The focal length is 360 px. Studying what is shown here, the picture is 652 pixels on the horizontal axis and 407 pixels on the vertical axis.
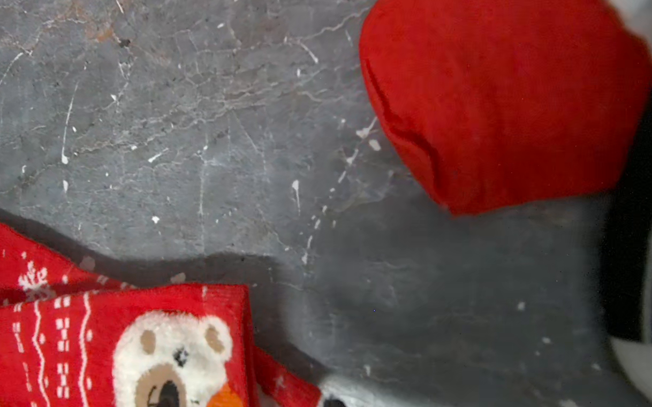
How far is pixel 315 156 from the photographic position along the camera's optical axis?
5.55 inches

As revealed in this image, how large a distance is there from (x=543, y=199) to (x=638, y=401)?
0.203 ft

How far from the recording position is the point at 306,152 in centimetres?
14.1

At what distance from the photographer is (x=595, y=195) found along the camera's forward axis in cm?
13.0

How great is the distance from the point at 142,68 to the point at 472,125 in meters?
0.135

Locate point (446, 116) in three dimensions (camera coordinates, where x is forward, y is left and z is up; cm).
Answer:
(12.7, -3.7, 2.6)

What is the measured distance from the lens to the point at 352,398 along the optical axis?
0.138m

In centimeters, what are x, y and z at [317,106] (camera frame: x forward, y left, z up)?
(14.1, 0.5, 3.5)

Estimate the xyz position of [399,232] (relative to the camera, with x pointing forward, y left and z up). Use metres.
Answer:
(0.137, -0.025, -0.010)

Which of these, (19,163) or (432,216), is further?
(19,163)

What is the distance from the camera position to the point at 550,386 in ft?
0.429

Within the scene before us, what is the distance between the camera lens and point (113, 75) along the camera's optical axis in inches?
6.06

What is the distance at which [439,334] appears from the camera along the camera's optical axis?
0.135 metres

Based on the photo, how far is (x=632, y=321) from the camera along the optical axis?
12.2cm

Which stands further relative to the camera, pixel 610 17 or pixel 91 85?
pixel 91 85

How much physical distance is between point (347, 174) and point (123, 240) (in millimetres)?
105

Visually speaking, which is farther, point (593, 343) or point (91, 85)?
point (91, 85)

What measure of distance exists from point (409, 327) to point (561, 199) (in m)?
0.061

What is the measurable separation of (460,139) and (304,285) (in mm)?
72

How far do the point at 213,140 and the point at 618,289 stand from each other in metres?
0.141

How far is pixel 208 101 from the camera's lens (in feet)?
0.483
